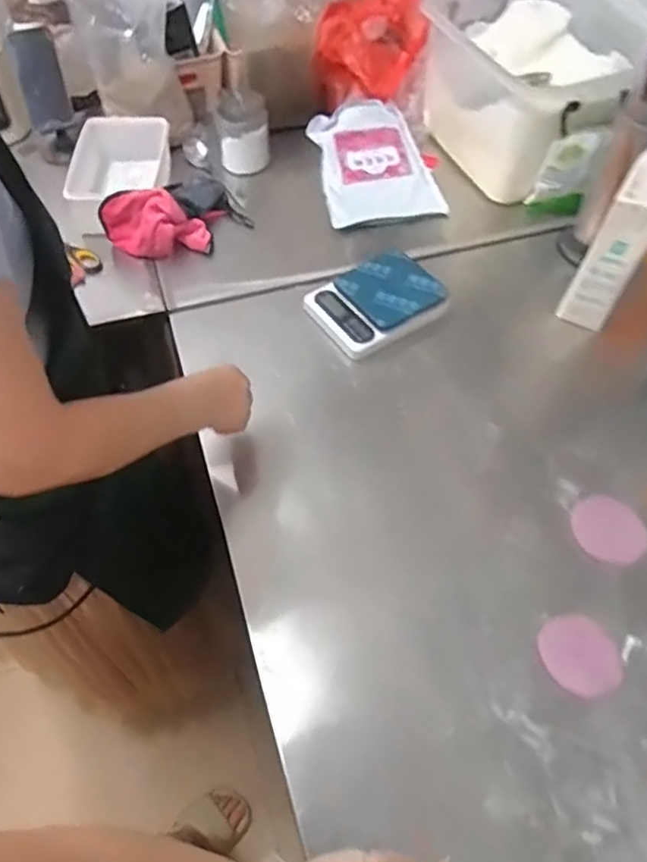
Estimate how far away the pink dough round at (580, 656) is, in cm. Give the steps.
Edges: (539, 656), (621, 656)
Real size: about 8.6 cm
Size in pixels = 621 - 539 = 82 px
Focal length: about 600 px
Depth = focal length * real size / size in pixels = 600 * 8.6 / 82 = 62.9 cm
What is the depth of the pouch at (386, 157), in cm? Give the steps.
Edges: (358, 101), (392, 221)
Real size: about 21.4 cm
Size in pixels = sqrt((392 - 358)^2 + (221 - 101)^2) = 125 px
Depth = focal length * real size / size in pixels = 600 * 21.4 / 125 = 102.7 cm
